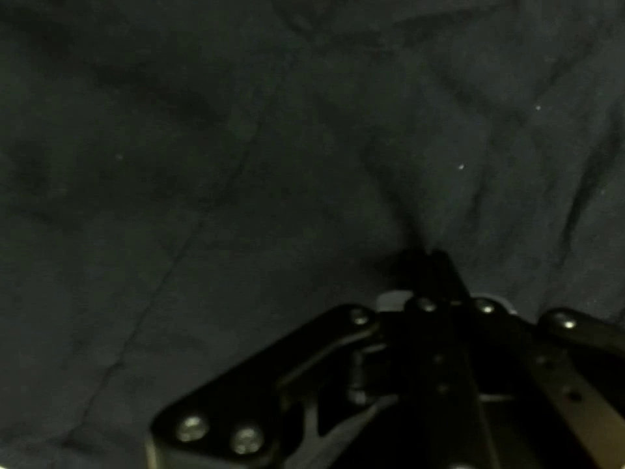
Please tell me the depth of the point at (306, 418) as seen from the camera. The depth is 4.0 in.
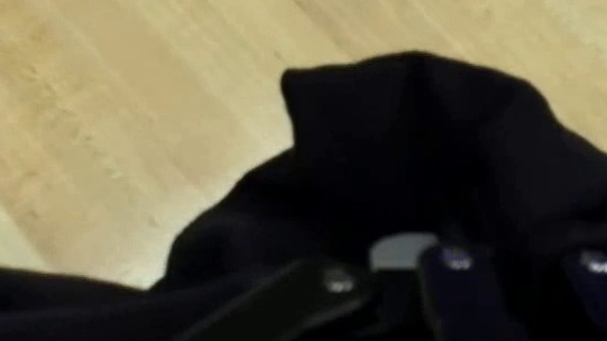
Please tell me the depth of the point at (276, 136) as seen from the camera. The depth is 11.7 in.
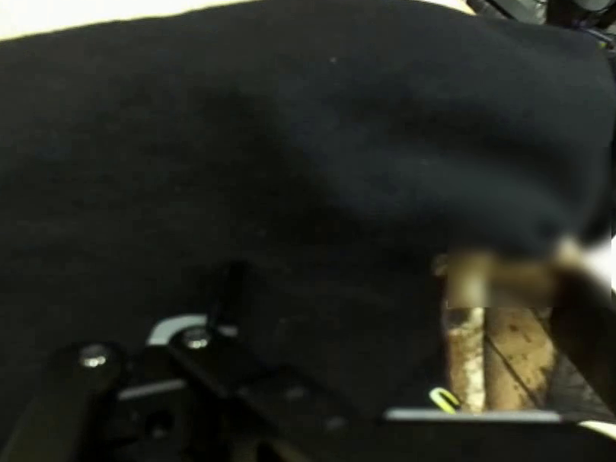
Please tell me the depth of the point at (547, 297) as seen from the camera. The depth is 6.1 in.
